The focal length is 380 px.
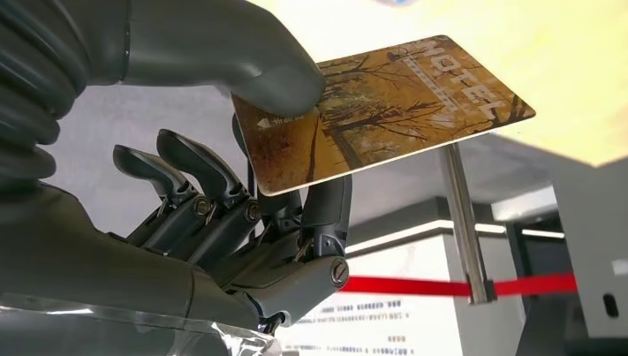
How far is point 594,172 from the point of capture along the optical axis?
82.3 centimetres

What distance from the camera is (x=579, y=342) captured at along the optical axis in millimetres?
721

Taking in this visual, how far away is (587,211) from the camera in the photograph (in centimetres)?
80.2

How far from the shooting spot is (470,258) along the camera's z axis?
115.5cm

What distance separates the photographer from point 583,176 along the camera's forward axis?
2.737 ft

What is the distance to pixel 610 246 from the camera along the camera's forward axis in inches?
29.66

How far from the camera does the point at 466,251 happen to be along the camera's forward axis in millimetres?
1172
